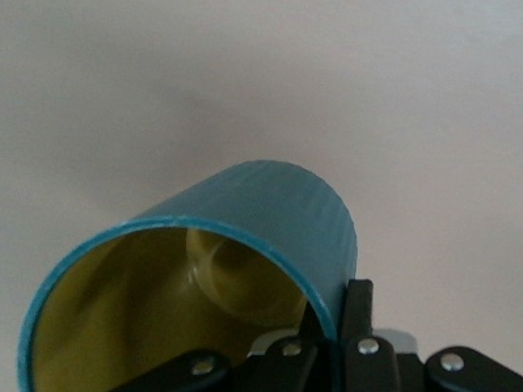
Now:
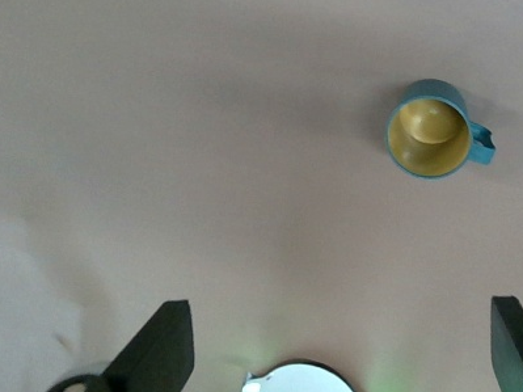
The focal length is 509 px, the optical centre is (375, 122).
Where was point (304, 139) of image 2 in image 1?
[160, 164]
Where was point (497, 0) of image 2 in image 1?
[444, 21]
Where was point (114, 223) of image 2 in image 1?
out of view
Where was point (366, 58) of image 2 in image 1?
[263, 67]
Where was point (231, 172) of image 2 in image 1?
[44, 197]
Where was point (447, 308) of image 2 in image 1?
out of view
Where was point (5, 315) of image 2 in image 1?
out of view
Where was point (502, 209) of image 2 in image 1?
[411, 287]
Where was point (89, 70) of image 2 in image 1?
out of view
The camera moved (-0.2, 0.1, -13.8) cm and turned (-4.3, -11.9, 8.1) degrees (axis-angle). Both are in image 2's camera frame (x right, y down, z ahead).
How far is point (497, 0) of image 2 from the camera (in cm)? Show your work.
Match in image 1: (444, 21)
Lens distortion: small
With the camera's turn undone = (444, 21) rotated by (4.3, 11.9, -8.1) degrees = (539, -43)
Shift in y = -43 - 0 = -43 px
Pixels from centre = -43 - 122 = -165 px
Depth = (focal length * move down - pixels from centre * move ahead) / shift = (509 * 0.1 - (-165) * (-13.8)) / (-43) = (50.9 - 2277) / (-43) = -2226.1 / (-43) = 51.8 cm
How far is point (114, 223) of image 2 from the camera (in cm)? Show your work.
Match in image 1: out of view, so can't triangulate
Estimated depth: about 67.0 cm
